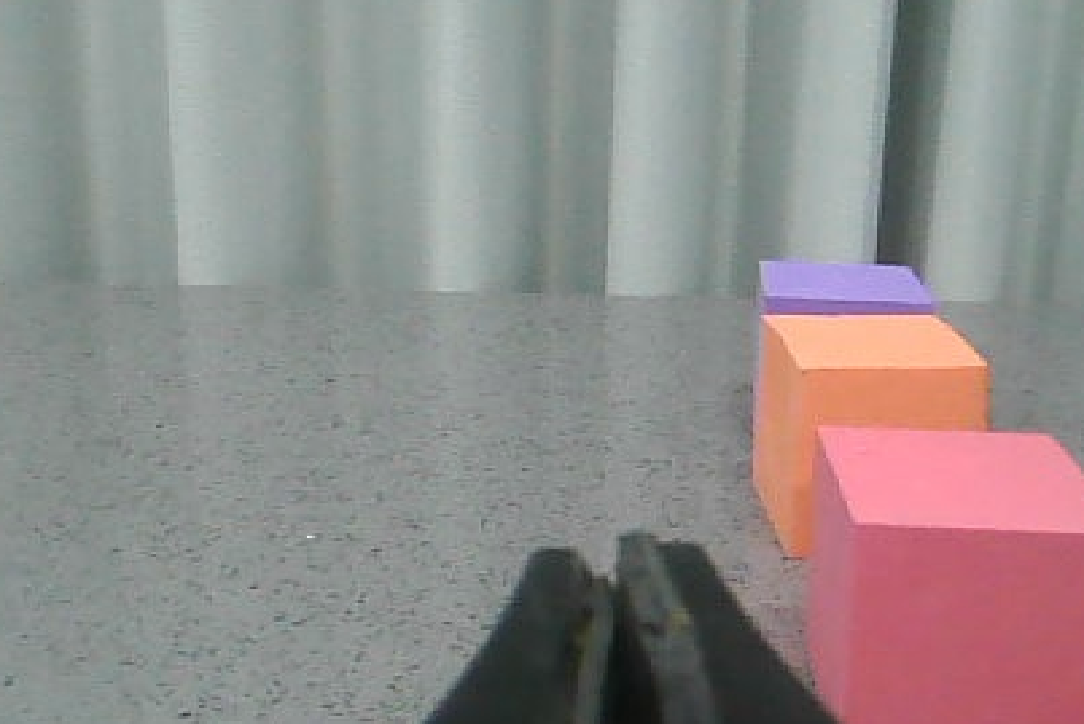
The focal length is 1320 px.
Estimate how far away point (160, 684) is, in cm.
32.6
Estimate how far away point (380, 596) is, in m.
0.373
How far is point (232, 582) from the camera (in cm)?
37.9
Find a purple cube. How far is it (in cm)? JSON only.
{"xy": [789, 286], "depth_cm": 49.3}
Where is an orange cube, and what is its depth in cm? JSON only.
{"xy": [905, 372], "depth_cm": 39.1}
